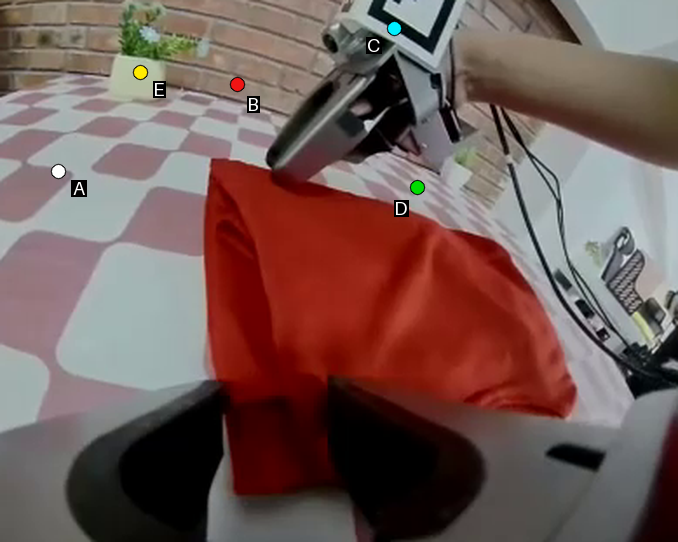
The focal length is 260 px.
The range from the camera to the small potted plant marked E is 29.0 cm.
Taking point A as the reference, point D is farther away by 43.1 cm.
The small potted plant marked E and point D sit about 58.7 cm from each other.
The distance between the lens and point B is 50.3 cm.
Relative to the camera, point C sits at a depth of 12.6 cm.
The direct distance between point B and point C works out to 54.7 cm.
